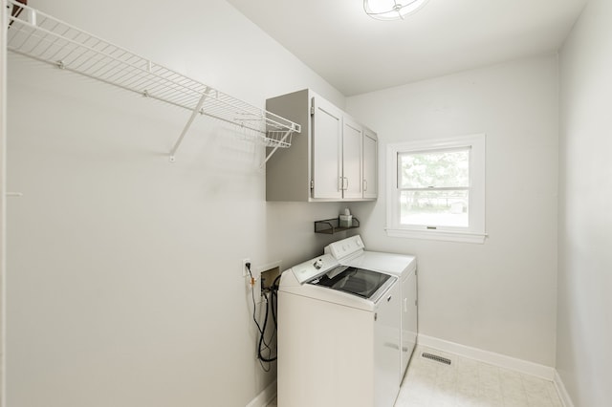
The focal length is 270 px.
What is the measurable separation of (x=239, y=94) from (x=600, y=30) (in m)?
2.04

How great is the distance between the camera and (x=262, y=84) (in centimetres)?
194

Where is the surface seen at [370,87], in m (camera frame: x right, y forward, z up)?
(0.69, 2.91, 1.24)

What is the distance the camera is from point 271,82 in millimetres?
2020

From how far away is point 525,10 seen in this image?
1.72m

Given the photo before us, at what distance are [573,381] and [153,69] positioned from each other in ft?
10.3

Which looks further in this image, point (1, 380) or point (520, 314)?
point (520, 314)

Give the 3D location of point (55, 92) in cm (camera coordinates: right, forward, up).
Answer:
(-90, 99, 40)

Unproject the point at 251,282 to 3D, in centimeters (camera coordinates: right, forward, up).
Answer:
(-37, 182, -53)

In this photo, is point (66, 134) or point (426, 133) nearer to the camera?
point (66, 134)

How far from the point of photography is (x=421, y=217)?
2.84m

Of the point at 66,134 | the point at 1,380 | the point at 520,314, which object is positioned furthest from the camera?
the point at 520,314

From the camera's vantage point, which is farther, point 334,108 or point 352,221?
point 352,221

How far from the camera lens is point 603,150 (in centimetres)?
140

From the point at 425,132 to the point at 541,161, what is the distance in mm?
970

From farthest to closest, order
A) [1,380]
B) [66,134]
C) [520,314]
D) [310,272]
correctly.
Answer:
1. [520,314]
2. [310,272]
3. [66,134]
4. [1,380]

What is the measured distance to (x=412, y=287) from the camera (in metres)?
2.56

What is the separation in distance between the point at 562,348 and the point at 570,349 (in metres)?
0.23

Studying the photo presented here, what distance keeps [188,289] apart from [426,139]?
2480mm

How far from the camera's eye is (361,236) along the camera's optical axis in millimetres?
3098

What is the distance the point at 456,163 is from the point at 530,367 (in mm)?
1863

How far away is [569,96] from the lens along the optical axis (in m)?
1.94

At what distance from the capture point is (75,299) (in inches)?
40.8
